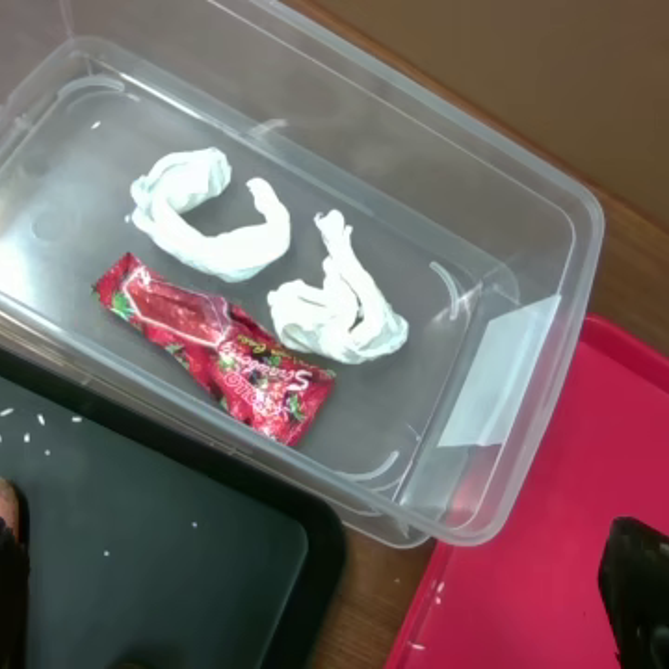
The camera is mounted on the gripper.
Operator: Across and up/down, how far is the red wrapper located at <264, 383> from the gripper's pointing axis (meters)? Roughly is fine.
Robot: 0.03 left; 0.09 down
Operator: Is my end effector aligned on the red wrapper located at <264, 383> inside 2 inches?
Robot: no
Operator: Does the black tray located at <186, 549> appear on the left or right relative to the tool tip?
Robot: left
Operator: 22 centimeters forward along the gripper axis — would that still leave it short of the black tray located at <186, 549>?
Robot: no
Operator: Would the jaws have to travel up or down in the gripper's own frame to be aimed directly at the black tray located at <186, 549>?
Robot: down
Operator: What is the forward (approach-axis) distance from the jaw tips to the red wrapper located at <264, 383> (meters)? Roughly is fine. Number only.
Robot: 0.21
